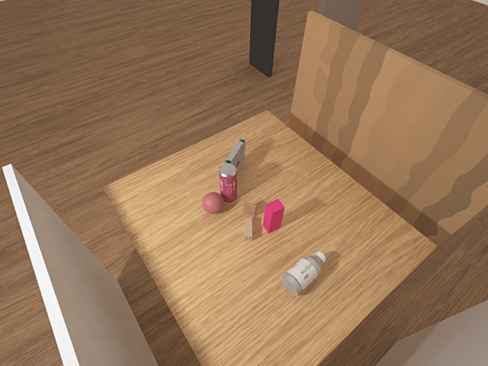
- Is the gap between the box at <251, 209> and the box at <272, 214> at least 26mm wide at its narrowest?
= Yes
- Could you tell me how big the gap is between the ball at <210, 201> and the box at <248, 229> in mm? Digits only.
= 75
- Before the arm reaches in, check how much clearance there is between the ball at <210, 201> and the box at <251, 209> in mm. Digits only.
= 61
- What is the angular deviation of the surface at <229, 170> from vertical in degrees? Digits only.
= 89
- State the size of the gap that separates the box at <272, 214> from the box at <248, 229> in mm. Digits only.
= 33
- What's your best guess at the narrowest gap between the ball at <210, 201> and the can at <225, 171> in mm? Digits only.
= 7
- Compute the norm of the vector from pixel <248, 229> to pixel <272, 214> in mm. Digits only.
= 99
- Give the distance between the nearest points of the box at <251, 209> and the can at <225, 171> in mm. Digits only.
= 45
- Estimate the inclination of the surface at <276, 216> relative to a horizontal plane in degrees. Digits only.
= 90
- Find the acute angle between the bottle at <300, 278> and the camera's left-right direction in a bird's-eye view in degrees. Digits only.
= 40
